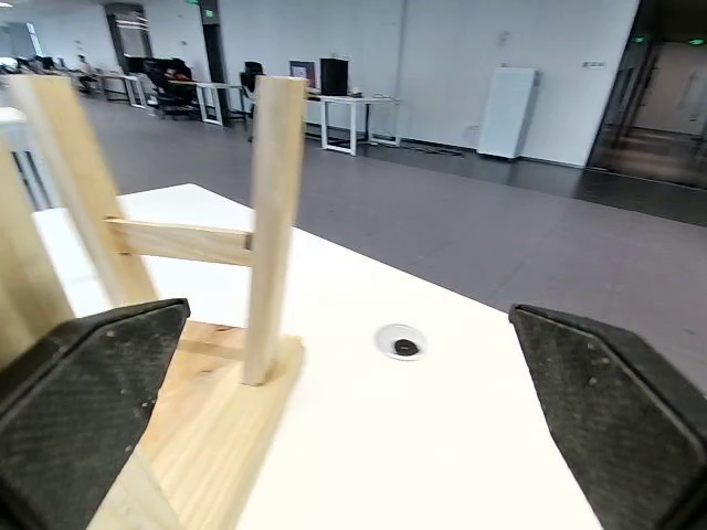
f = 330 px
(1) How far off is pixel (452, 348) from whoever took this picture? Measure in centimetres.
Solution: Around 35.3 cm
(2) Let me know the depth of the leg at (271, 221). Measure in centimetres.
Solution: Around 20.8 cm
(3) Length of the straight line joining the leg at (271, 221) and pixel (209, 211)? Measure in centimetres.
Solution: Around 52.3 cm
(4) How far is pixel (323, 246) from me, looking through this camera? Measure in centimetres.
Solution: Around 54.2 cm
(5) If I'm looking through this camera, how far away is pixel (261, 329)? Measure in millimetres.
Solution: Around 256 mm
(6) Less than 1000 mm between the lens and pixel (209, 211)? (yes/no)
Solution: Yes
